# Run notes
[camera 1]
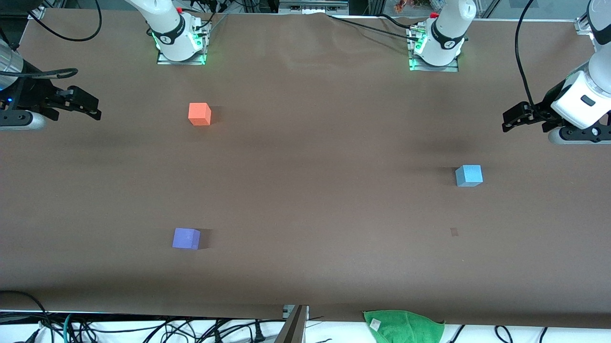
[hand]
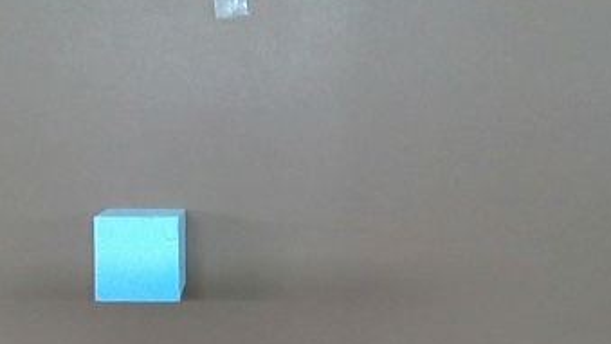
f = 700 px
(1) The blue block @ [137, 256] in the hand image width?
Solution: approx. 6.3 cm
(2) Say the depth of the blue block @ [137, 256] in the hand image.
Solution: approx. 48.2 cm
